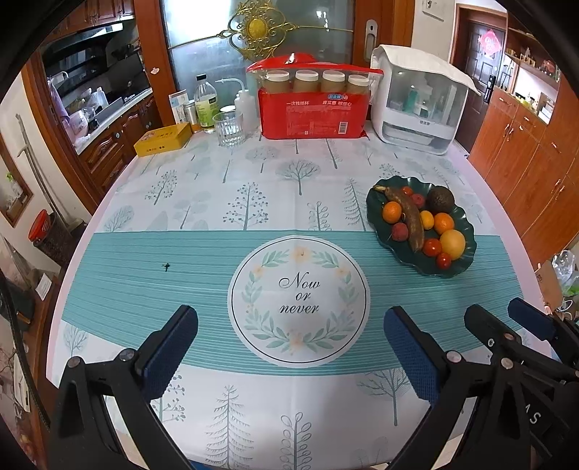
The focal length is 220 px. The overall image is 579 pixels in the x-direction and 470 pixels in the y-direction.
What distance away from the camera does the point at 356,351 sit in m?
0.26

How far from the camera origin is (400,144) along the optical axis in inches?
21.47

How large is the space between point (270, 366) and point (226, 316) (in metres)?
0.09

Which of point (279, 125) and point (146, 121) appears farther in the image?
point (146, 121)

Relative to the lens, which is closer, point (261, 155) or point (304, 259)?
point (304, 259)

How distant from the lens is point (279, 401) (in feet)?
0.73

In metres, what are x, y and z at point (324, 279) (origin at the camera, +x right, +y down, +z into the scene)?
(0.053, 0.050, 0.320)

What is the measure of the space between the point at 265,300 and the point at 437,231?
12.86 inches

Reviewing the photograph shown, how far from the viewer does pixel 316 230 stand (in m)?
0.37

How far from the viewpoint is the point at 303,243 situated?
0.36 metres

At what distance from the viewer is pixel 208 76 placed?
55.0cm

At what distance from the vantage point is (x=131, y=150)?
1317 mm

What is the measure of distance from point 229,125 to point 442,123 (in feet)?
1.93

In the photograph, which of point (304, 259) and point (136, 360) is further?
point (304, 259)

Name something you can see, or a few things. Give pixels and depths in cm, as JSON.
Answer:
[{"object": "table", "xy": [253, 203], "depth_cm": 41.5}]

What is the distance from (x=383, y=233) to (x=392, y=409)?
273 mm

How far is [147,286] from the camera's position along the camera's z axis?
1.032ft

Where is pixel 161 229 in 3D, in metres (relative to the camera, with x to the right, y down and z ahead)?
(-0.247, -0.031, 0.385)
